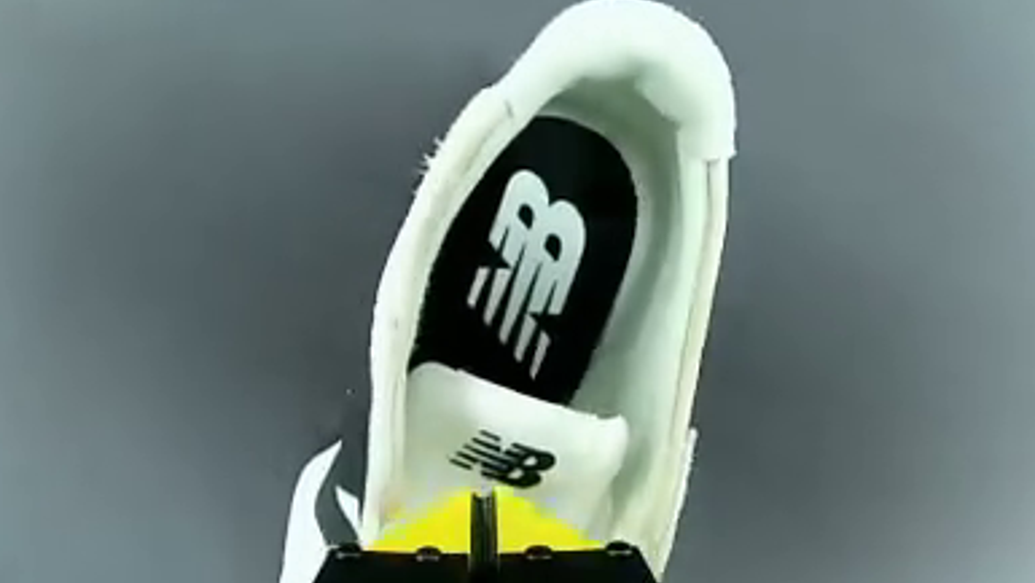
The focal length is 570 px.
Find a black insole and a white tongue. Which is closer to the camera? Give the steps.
Black insole: pixel (530, 267), depth: about 17.1 cm
White tongue: pixel (477, 433), depth: about 12.2 cm
Comparison: 12.2 < 17.1
Closer to the camera: white tongue
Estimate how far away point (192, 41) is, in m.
0.222
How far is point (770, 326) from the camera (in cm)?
21.6
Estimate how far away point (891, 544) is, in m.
0.210
